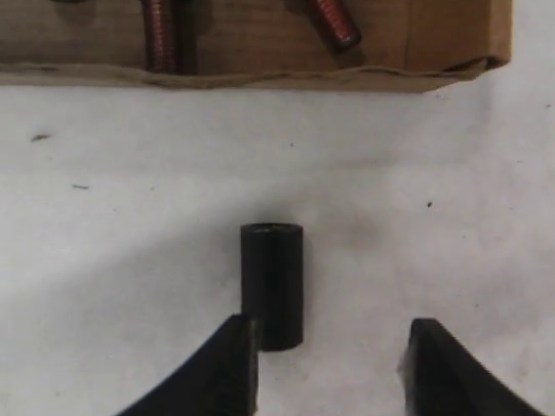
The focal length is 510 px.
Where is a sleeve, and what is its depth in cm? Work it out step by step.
Location: (272, 285)
Endpoints: (241, 286), (303, 286)
Size in pixels = 303 - 241 = 62 px
True size ~ 1.7 cm
Distance = focal length * true size / size in pixels = 510 * 1.7 / 62 = 14.0 cm
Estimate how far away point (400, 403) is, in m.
0.165
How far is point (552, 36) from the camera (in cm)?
16.9
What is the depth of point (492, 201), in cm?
16.8
